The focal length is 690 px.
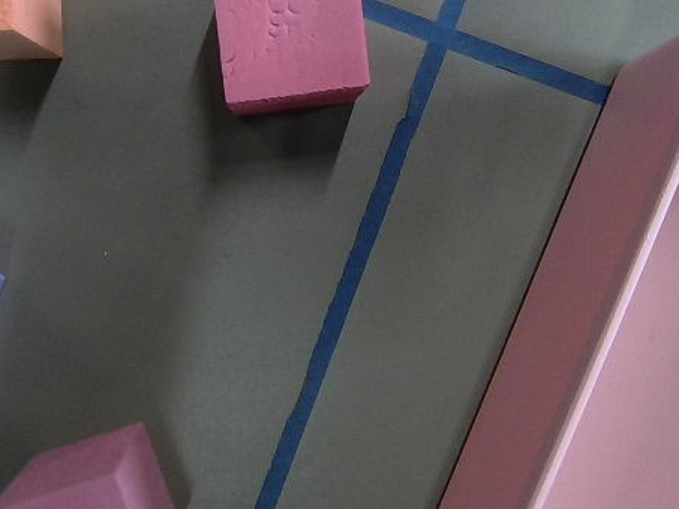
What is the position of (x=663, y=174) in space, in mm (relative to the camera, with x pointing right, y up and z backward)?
(116, 29, -256)

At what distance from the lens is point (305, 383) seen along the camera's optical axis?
35.2 centimetres

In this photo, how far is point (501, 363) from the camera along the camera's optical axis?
1.157ft

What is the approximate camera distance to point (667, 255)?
1.171 feet

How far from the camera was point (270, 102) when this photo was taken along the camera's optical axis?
292 mm

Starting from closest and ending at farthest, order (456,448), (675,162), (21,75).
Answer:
(675,162) < (21,75) < (456,448)

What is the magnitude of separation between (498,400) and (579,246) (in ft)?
0.27

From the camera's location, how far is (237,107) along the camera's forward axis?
11.53 inches

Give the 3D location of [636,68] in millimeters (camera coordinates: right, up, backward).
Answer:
(136, 86, -324)

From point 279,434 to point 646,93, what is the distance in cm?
23.3

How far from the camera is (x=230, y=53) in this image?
27.6 cm

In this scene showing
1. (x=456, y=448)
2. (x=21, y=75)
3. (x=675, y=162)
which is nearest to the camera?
(x=675, y=162)

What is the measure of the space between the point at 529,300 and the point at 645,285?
0.201 feet

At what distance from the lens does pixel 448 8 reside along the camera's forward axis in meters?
0.34

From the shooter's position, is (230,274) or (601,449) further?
(601,449)

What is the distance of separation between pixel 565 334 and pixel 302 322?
0.410 ft

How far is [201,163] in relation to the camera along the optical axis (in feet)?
1.10

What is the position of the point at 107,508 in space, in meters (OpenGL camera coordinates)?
(-0.099, -0.108, -0.293)

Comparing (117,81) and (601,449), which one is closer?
(117,81)

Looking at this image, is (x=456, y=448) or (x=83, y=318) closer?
(x=83, y=318)

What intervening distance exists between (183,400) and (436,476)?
135mm

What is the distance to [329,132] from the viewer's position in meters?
0.34

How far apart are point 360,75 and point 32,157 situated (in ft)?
0.55
